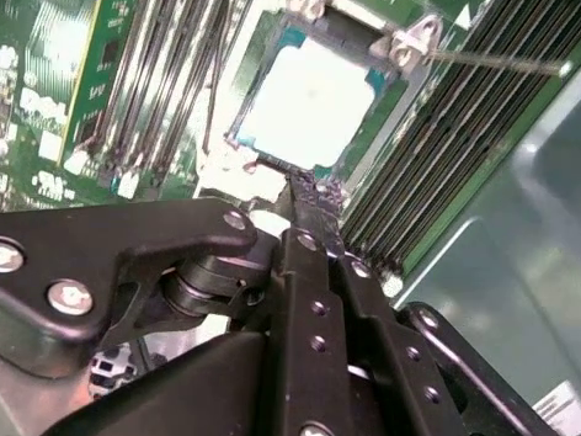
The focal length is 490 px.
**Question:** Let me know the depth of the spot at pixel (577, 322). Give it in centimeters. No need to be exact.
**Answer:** 16 cm

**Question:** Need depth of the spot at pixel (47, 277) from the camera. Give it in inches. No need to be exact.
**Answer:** 3 in

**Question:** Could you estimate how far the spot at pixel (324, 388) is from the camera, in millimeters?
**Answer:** 72 mm

